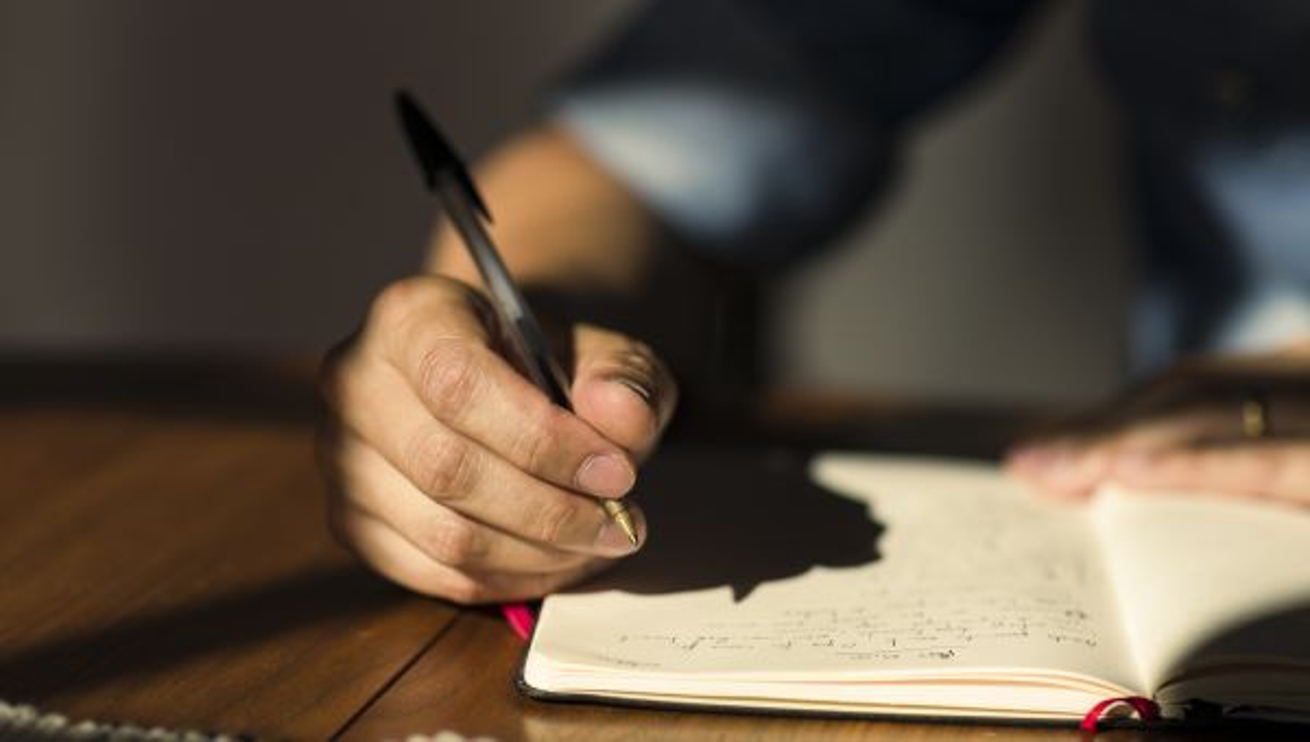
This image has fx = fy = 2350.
From the look of it, the pen located at (492, 267) is 59.0 cm from the camera.
The depth of the surface at (206, 599) is 60.4 cm.
From the camera's viewpoint, the farther of the surface at (527, 258) and the surface at (1160, 599) is the surface at (527, 258).
The distance from the camera to the surface at (44, 596) is 60.0 cm.
